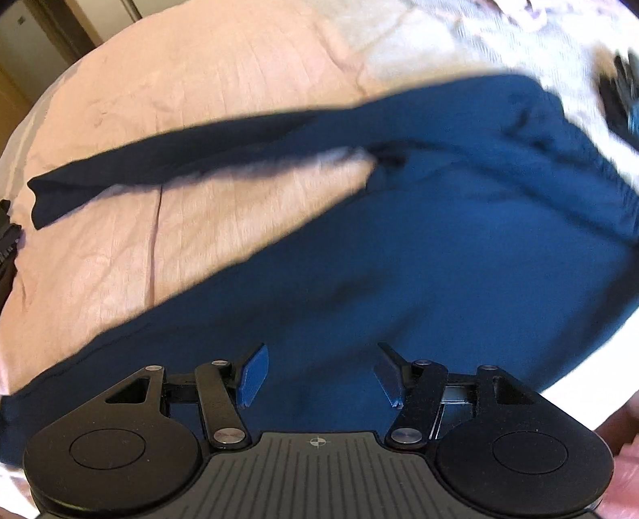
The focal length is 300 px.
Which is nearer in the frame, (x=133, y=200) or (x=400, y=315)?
(x=400, y=315)

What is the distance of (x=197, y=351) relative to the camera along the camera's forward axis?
0.751 feet

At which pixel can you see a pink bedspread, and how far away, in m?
(205, 97), 0.381 m

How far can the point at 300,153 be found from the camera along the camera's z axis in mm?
288

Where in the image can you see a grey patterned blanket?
[439, 45]

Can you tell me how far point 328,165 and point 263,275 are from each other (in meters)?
0.122

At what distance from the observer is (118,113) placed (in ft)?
1.389

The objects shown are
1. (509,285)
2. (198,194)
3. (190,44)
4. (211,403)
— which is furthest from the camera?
(190,44)

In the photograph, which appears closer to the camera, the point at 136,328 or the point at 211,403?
the point at 211,403

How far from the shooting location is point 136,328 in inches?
9.66

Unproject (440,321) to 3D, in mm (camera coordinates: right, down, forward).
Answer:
(91, 46, 212)

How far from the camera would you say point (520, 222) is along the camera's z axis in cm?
22.8

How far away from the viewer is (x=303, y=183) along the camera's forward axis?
276 millimetres

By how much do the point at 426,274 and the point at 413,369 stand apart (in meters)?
0.143

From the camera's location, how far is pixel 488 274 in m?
0.218

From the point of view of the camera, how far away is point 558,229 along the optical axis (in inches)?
8.64

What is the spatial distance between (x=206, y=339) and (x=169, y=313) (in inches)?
1.90

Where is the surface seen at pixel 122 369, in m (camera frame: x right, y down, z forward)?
(-0.191, 0.103, 0.231)

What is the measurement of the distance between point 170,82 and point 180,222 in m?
0.333
